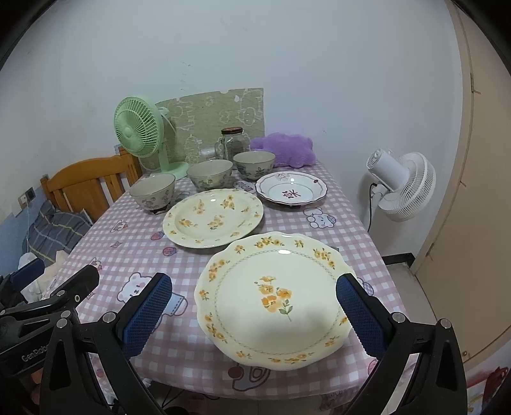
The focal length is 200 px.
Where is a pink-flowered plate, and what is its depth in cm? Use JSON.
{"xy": [284, 188], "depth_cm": 51.2}
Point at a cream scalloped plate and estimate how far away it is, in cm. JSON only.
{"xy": [219, 216], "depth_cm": 42.1}
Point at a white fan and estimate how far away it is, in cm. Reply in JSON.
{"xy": [407, 179], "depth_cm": 52.7}
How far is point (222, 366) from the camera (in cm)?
18.0
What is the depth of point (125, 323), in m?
0.06
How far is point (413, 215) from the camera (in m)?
0.51
